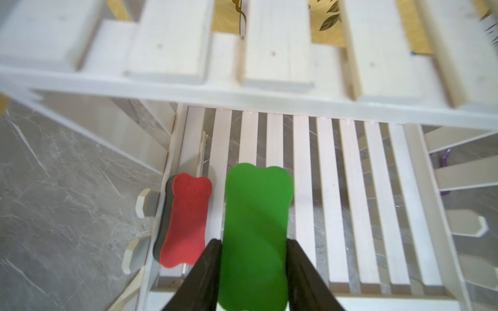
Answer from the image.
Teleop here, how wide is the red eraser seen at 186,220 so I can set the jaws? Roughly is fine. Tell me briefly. Approximately 30 millimeters.
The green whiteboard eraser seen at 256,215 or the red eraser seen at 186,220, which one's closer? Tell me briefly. The green whiteboard eraser.
